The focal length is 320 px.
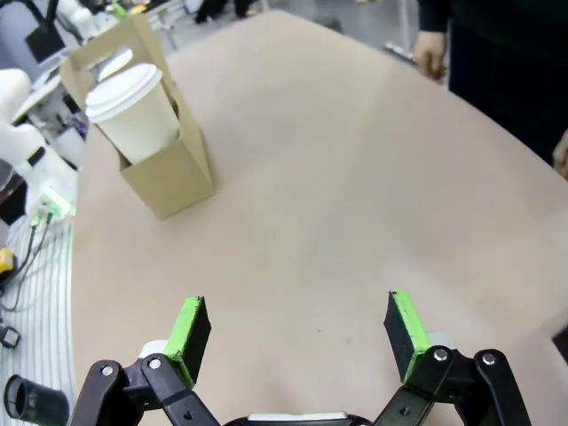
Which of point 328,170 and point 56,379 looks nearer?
point 328,170

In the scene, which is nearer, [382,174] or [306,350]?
[306,350]

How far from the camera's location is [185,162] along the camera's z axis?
0.35 meters

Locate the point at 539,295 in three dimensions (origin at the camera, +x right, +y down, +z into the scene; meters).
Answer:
(0.224, 0.065, 0.215)

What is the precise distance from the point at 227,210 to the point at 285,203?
0.229 feet

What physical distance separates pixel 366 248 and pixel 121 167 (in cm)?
28.2

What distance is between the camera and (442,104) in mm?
387

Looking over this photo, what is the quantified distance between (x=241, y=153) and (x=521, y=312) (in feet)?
1.24

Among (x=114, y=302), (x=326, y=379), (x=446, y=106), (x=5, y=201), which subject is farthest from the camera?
(x=5, y=201)

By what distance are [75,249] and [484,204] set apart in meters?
0.54

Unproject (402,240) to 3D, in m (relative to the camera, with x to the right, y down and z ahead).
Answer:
(0.111, 0.019, 0.289)

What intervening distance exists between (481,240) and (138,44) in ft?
1.39

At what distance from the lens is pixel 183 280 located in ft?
1.08

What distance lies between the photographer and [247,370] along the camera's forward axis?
25.6 cm

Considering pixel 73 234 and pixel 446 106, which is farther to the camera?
pixel 73 234

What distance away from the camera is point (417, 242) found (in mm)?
284

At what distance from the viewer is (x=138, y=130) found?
0.30 meters

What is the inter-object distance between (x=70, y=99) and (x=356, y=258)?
220.9 centimetres

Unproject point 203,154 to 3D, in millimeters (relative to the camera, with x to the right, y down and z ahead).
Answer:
(-110, -90, 427)

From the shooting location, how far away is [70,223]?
706mm

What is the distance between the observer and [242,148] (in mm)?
437

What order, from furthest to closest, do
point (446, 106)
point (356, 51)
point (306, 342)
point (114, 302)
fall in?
point (356, 51) → point (446, 106) → point (114, 302) → point (306, 342)

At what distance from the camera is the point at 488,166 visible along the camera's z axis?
12.16 inches
